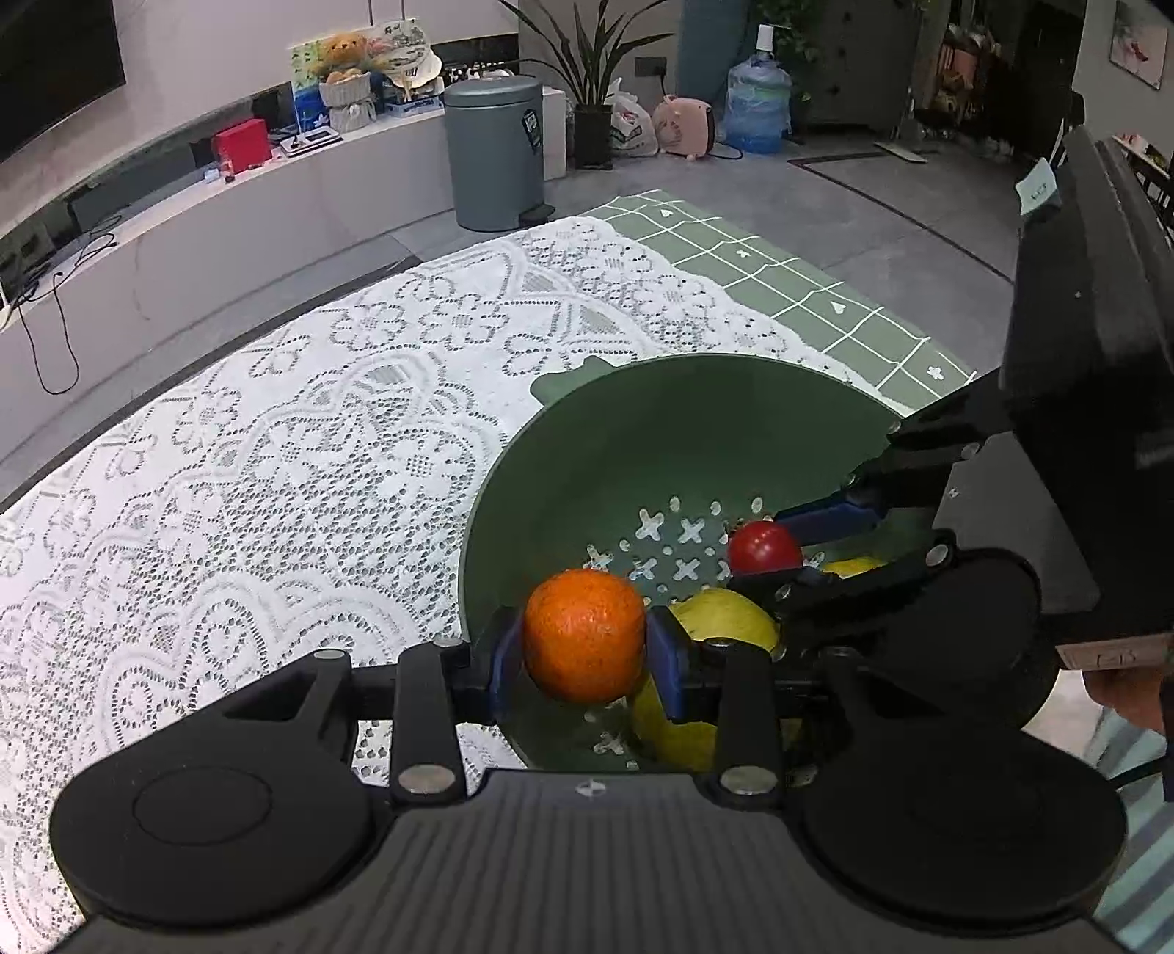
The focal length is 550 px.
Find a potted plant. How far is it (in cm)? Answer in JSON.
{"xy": [588, 64], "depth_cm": 136.2}
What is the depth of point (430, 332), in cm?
36.5
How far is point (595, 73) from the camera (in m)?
1.388
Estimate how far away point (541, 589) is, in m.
0.158
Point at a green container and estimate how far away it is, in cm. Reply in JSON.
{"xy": [633, 472], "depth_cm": 24.5}
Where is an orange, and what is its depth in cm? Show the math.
Position in the image: (585, 617)
Endpoints: (582, 704), (585, 569)
Span in the image = √((585 - 582)² + (704 - 569)²) = 135 px
True span ≈ 3.8 cm
Depth = focal length × true span / span in the image = 550 × 3.8 / 135 = 15.5 cm
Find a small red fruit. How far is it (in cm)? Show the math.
Position in the image: (760, 548)
Endpoints: (728, 550), (796, 542)
Span in the image = √((796 - 728)² + (550 - 542)²) = 68 px
True span ≈ 2.9 cm
Depth = focal length × true span / span in the image = 550 × 2.9 / 68 = 23.5 cm
